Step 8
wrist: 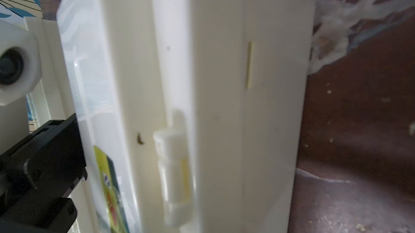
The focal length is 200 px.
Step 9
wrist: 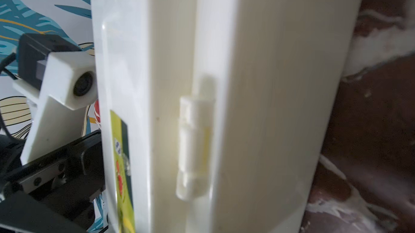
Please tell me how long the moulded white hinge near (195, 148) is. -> Roughly 1.2 inches.
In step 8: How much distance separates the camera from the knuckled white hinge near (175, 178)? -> Estimated at 2.6 inches.
